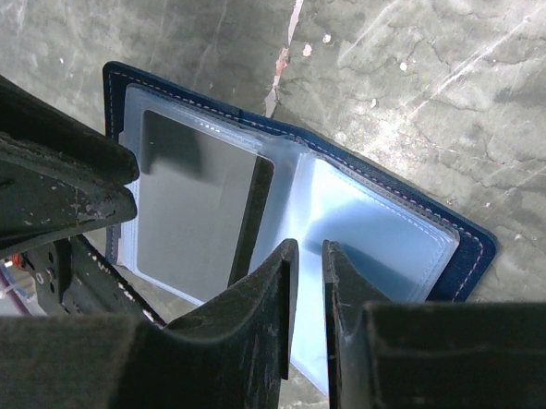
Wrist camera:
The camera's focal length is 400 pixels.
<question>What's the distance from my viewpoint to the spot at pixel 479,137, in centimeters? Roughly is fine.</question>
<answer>Roughly 11 cm.</answer>
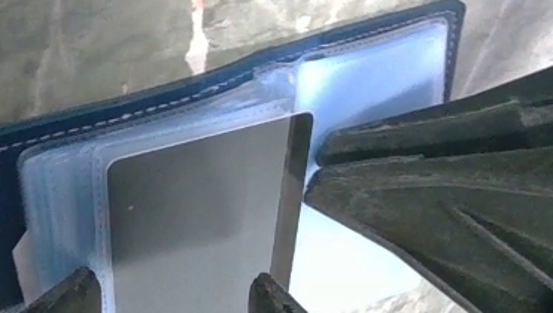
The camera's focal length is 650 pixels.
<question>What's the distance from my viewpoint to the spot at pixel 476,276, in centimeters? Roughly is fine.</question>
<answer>Roughly 18 cm.</answer>
